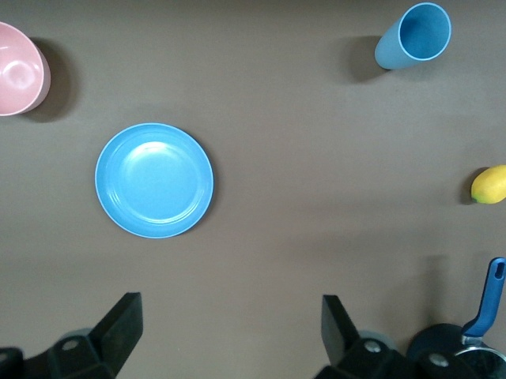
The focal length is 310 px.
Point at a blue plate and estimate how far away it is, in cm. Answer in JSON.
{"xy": [154, 180], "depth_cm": 53.5}
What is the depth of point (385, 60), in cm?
50.1
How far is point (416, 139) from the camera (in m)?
0.554
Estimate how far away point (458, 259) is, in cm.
59.3
